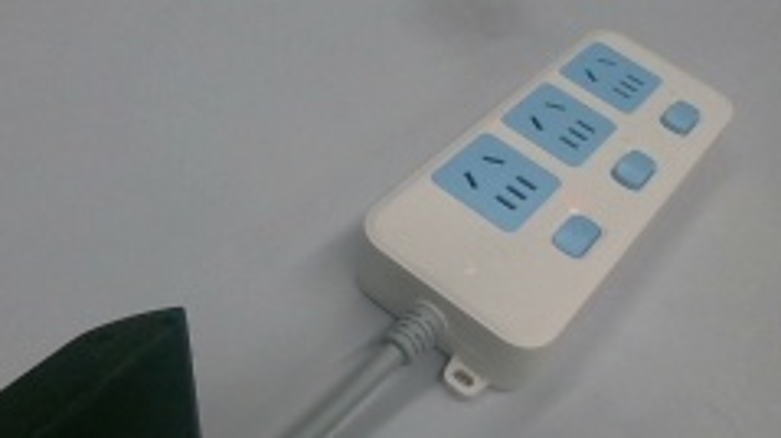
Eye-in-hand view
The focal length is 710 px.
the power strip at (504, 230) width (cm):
7
